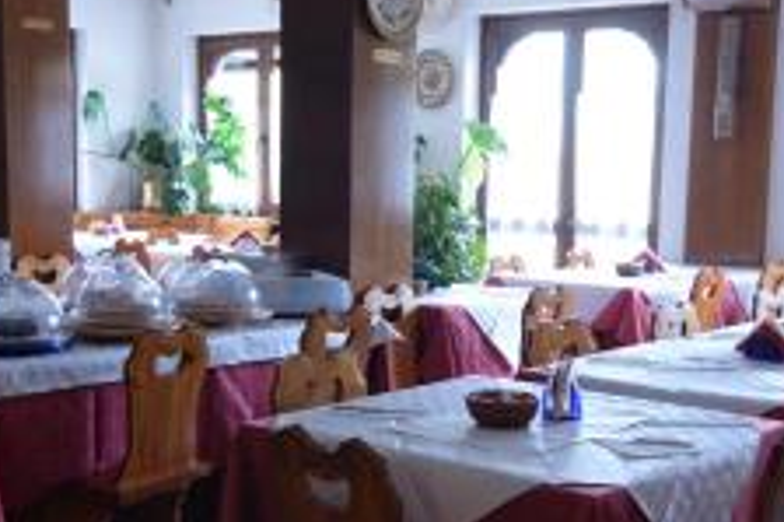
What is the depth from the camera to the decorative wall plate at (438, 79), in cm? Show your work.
Edge pixels: (436, 48), (436, 109)
Physical size parallel to the image plane ~ 38.9 cm
Apparent size = 109 - 48 = 61 px
Focal length ~ 1240 px
Depth = focal length * physical size / apparent size = 1240 * 38.9 / 61 = 790.8 cm
